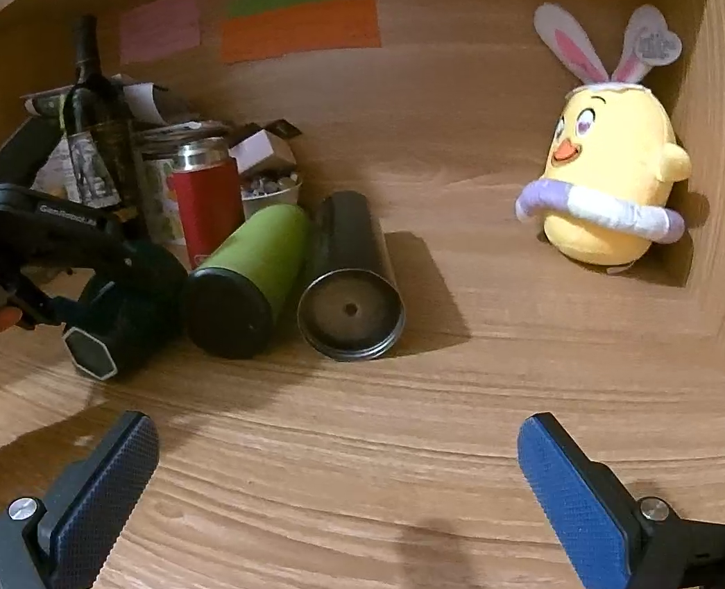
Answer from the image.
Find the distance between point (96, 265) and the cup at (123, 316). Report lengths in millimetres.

38 millimetres

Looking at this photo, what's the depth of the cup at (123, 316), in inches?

9.4 inches

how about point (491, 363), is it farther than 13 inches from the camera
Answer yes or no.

no

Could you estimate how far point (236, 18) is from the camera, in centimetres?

45.1 centimetres

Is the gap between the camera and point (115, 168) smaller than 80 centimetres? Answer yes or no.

yes

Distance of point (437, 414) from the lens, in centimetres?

22.3 centimetres

